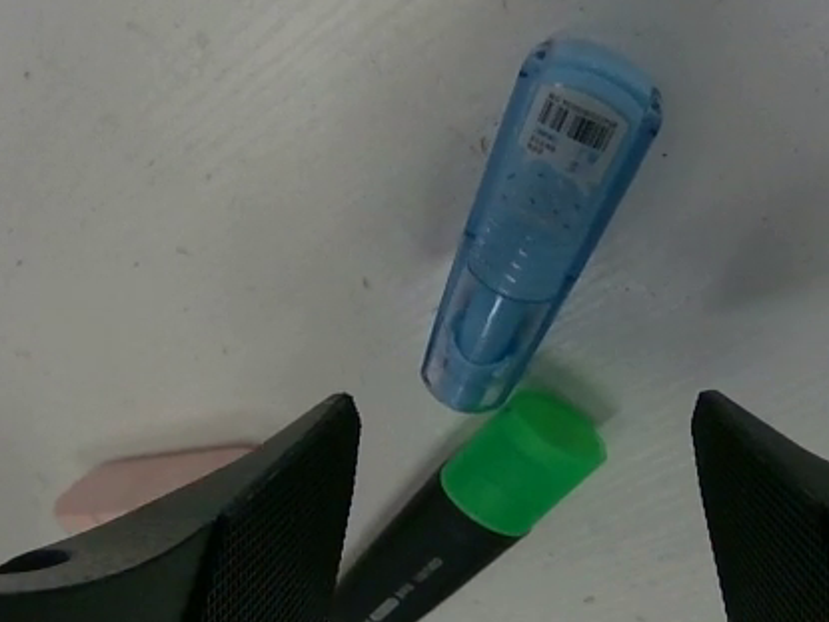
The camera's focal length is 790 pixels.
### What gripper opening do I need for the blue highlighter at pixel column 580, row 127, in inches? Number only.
1.0

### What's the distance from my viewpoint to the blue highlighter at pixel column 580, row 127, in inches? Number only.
5.4

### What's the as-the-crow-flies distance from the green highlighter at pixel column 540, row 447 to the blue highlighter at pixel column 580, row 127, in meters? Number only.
0.072

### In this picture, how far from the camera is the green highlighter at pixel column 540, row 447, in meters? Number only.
0.173

